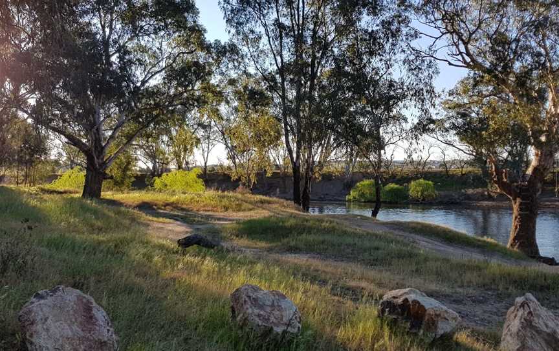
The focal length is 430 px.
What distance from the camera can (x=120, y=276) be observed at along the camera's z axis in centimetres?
489

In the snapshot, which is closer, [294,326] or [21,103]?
[294,326]

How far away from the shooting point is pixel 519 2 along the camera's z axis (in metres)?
18.8

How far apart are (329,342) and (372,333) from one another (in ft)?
1.76

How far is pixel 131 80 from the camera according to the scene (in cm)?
1602

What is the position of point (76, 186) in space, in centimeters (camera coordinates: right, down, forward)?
(-1803, 101, 3831)

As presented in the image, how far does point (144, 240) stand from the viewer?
8.83m

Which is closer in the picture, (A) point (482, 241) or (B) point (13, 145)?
(A) point (482, 241)

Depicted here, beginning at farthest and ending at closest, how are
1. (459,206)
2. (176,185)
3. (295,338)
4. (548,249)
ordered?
(459,206)
(176,185)
(548,249)
(295,338)

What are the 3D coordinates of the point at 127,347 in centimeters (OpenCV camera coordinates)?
(-113, 127, 319)

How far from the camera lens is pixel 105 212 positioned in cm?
1462

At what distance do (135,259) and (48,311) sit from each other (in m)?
3.46

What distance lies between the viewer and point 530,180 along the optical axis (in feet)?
67.2

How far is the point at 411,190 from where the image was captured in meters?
53.2

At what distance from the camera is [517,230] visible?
20891 mm

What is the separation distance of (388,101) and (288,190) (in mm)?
37244

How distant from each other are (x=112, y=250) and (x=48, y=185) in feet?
113

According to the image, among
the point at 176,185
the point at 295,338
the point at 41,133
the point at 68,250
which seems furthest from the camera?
the point at 176,185

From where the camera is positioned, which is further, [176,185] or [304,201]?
[176,185]

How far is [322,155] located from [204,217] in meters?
12.3

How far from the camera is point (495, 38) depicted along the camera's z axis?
19.9 m

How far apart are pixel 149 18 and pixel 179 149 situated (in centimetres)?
2995

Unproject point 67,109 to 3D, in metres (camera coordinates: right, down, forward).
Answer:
(-4.98, -1.54, 10.12)
